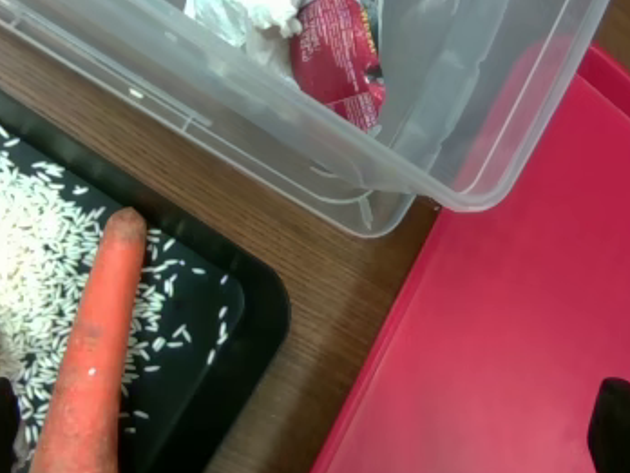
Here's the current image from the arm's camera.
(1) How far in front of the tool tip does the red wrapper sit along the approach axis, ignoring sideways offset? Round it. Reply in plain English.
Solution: Approximately 18 centimetres.
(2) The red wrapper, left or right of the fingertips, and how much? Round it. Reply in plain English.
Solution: For the red wrapper: 1 centimetre right.
